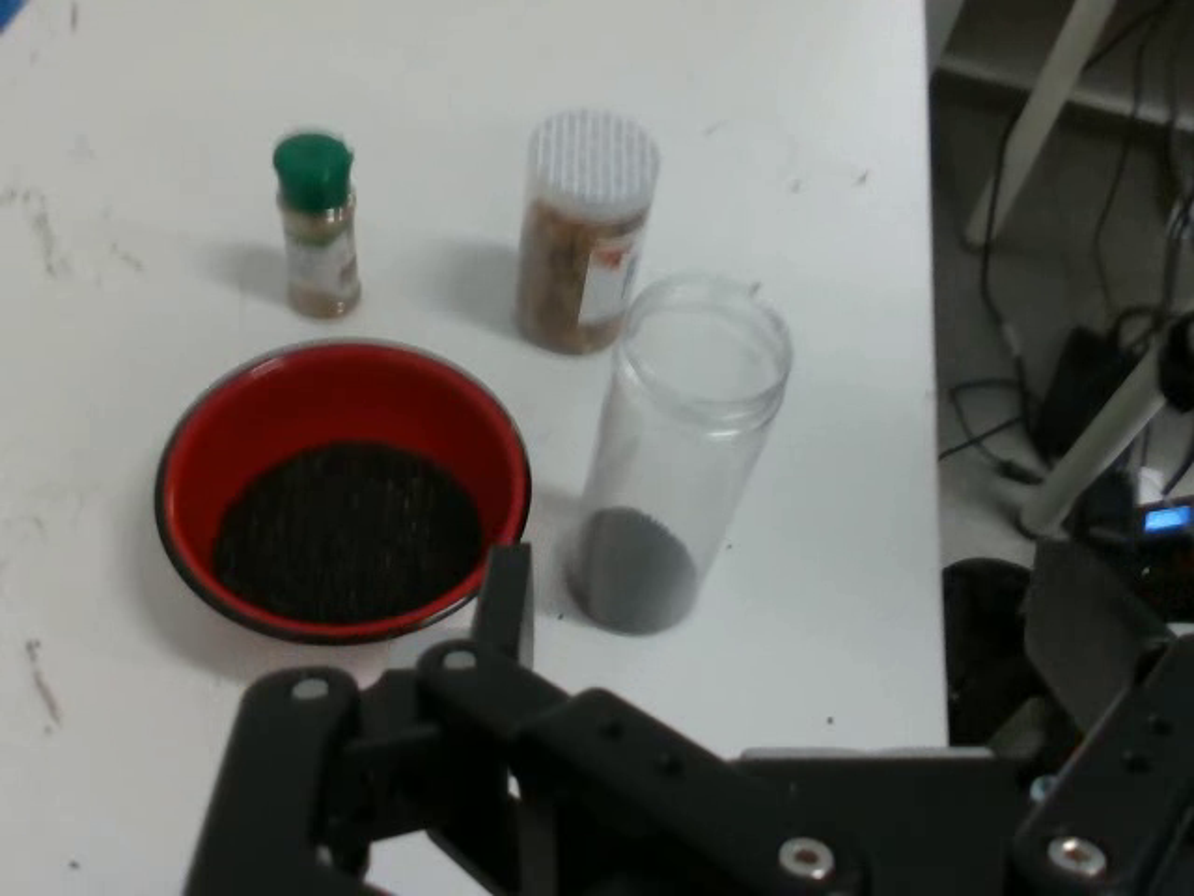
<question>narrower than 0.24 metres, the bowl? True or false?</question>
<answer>true</answer>
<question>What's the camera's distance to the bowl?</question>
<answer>0.510 metres</answer>
